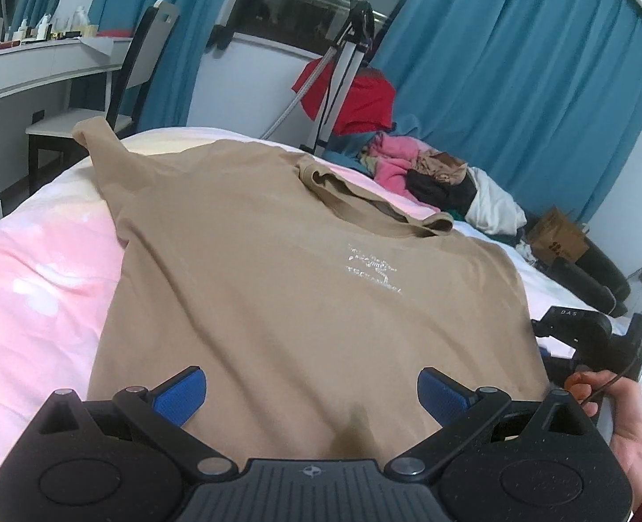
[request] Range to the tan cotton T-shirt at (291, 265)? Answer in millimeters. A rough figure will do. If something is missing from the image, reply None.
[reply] The camera sees the tan cotton T-shirt at (291, 265) at a depth of 274mm.
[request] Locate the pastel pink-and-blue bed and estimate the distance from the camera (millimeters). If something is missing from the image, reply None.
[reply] (30, 292), 166mm
